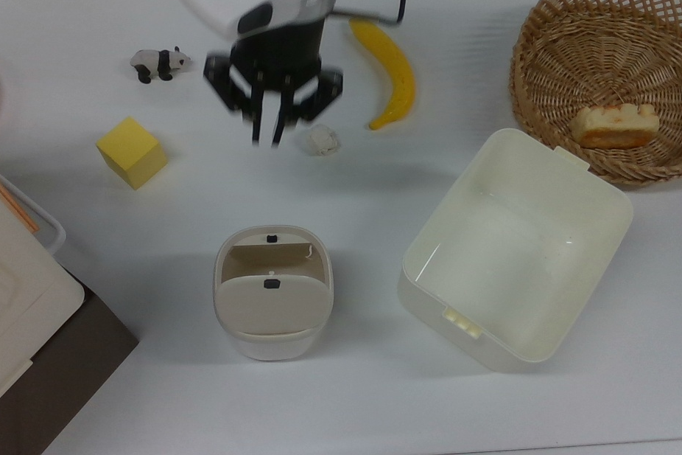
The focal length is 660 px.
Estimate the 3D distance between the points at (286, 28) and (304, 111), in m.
0.117
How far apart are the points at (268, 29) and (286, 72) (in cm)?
7.0
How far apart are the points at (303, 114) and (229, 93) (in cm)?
7.3
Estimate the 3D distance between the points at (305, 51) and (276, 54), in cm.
2.5
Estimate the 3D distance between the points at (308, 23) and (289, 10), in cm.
3.7
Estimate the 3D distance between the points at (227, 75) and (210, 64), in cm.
1.9
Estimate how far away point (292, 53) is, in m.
0.550
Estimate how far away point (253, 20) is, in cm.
49.0
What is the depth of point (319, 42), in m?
0.567
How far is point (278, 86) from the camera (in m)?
0.610
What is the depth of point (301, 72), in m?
0.595
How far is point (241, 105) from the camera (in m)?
0.637
